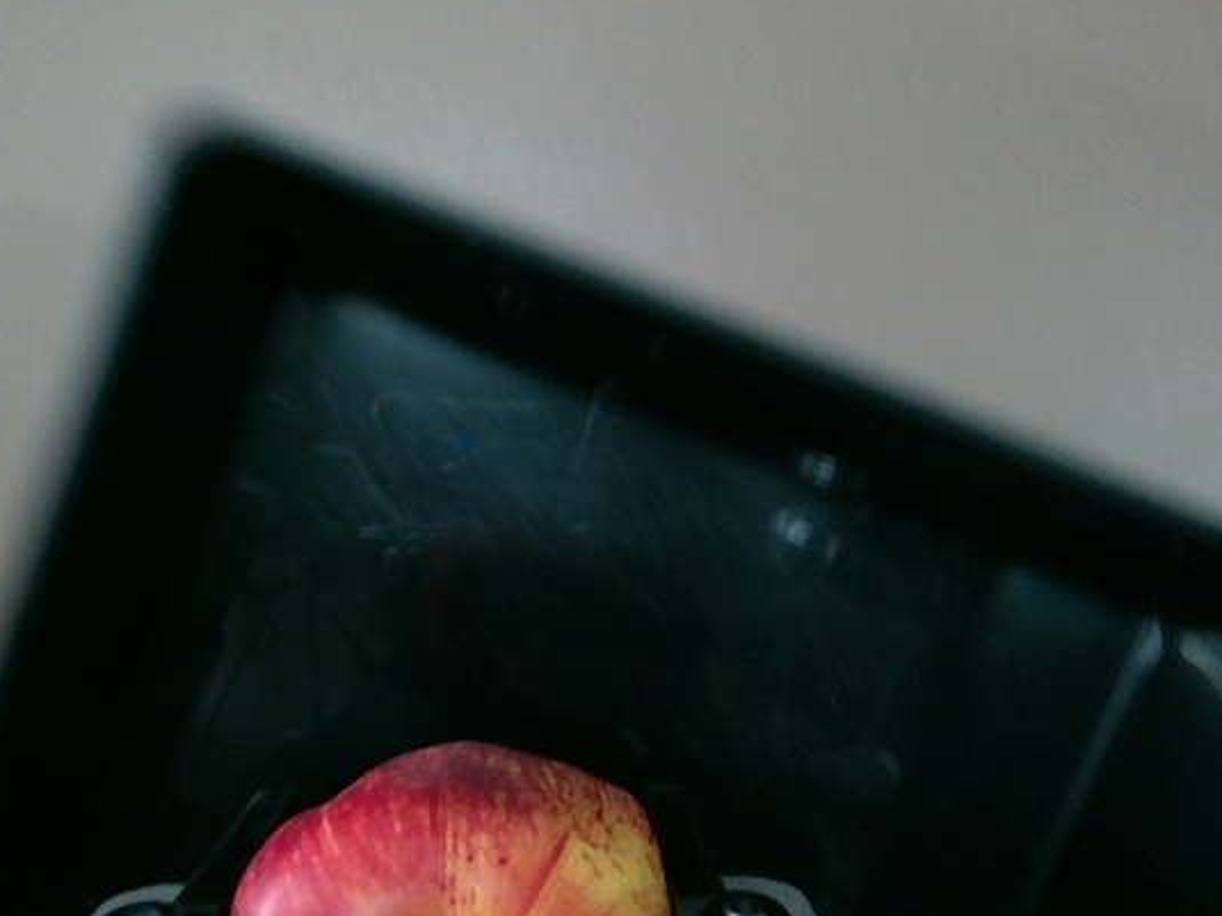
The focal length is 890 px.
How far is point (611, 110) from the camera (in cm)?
26.6
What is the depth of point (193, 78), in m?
0.26
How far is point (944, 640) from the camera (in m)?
0.29
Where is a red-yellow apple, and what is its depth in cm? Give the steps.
Location: (453, 896)
Edge pixels: (236, 887), (670, 887)
Size in the image = 670 - 236 = 434 px
Real size ≈ 6.2 cm
Distance from the camera = focal length × real size / size in the image = 890 × 6.2 / 434 = 12.7 cm
